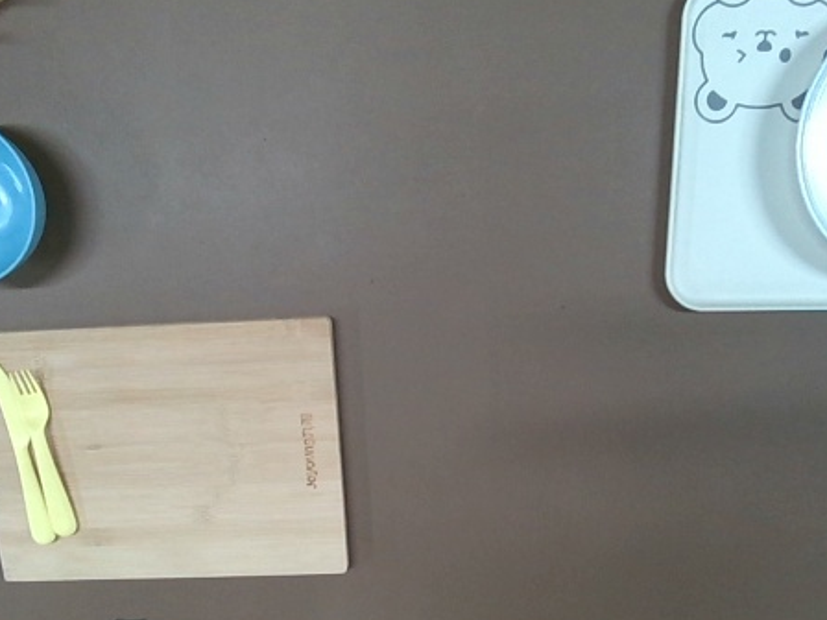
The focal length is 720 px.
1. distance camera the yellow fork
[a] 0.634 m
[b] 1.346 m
[a] 0.634 m
